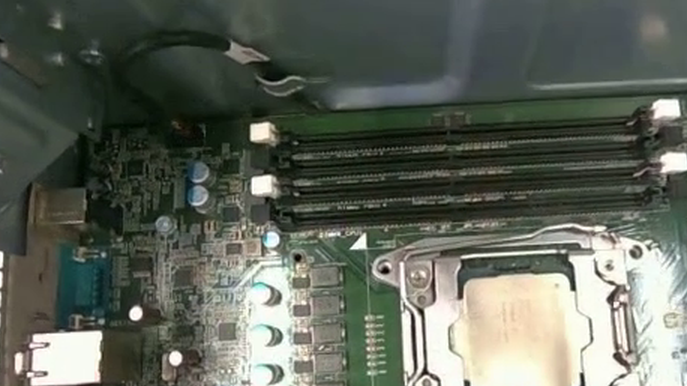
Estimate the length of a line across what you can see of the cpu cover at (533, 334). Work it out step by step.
Real size ≈ 8.3 cm
Edges: (402, 342), (634, 329)
Size in pixels = √((634 − 402)² + (342 − 329)²) = 232 px
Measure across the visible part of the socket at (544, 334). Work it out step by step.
Real size ≈ 8.4 cm
Edges: (402, 345), (635, 328)
Size in pixels = √((635 − 402)² + (345 − 328)²) = 234 px
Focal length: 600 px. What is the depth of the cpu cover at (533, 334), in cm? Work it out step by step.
Distance from the camera = focal length × real size / size in pixels = 600 × 8.3 / 232 = 21.5 cm
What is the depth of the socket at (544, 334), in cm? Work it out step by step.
Distance from the camera = focal length × real size / size in pixels = 600 × 8.4 / 234 = 21.5 cm
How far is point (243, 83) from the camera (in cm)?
21.0
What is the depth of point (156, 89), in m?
0.205
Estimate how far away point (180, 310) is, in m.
0.219
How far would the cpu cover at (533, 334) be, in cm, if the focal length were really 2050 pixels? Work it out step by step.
Distance from the camera = focal length × real size / size in pixels = 2050 × 8.3 / 232 = 73.3 cm
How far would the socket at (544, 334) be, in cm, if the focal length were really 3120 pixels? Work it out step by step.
Distance from the camera = focal length × real size / size in pixels = 3120 × 8.4 / 234 = 112.0 cm
